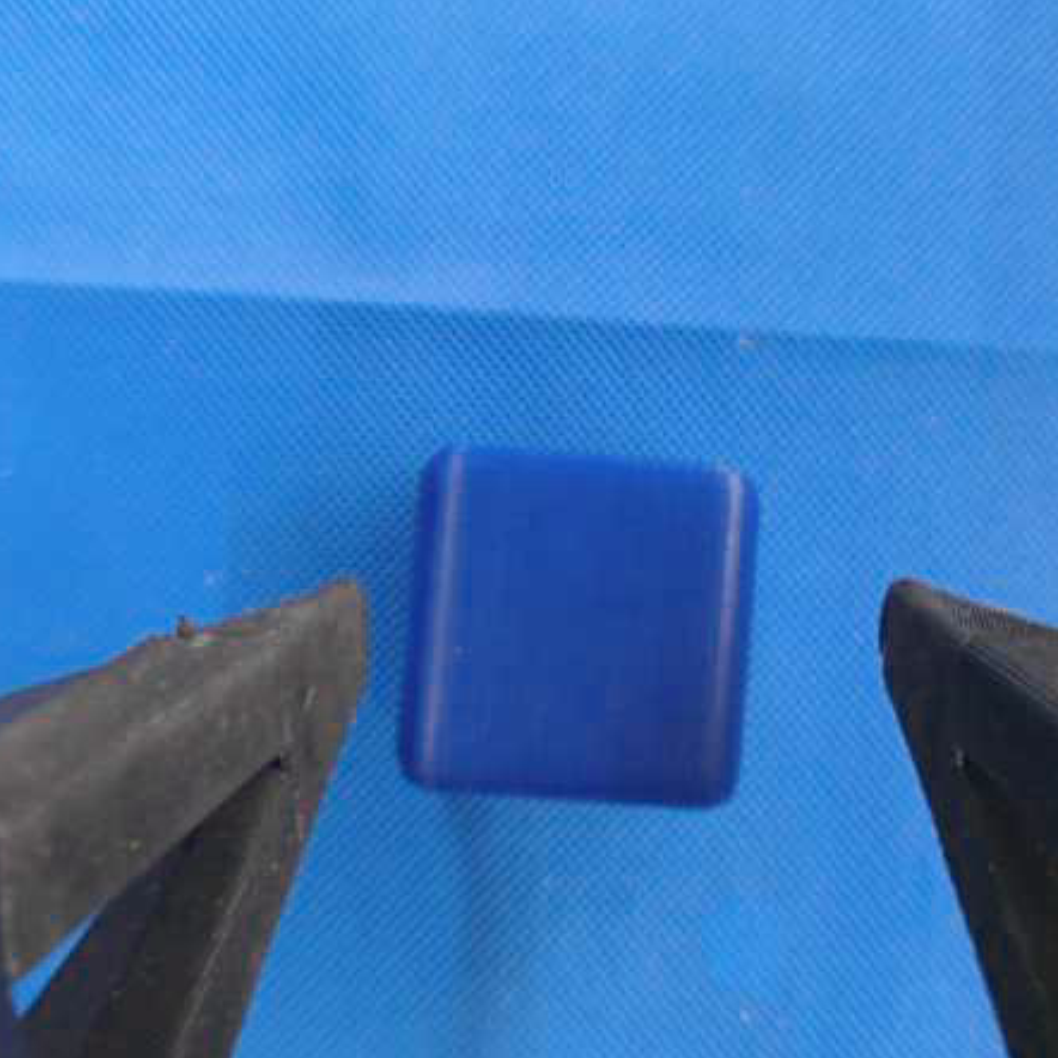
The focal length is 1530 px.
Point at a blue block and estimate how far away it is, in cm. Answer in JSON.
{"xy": [578, 621], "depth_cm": 18.2}
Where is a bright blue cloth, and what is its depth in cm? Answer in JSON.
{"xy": [625, 187], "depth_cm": 22.7}
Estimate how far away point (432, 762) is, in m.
0.18
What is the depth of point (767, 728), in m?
0.23
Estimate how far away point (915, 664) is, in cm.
15.2
